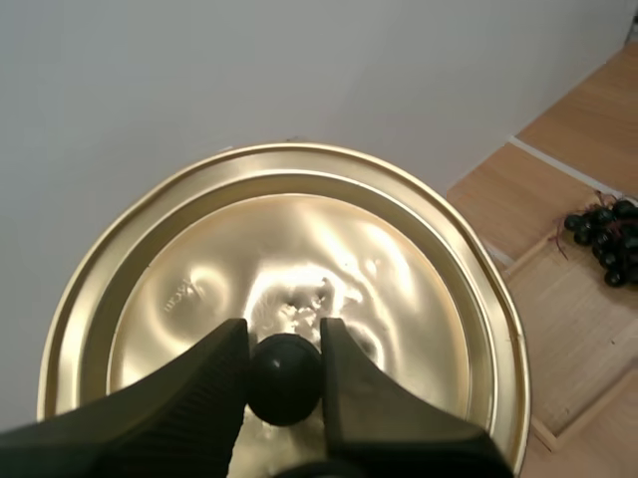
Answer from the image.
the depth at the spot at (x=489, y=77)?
17.5 inches.
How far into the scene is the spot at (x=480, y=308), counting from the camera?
5.3 inches.
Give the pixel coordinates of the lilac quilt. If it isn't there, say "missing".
missing
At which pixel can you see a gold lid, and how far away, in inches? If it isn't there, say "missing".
(x=280, y=300), 5.6 inches
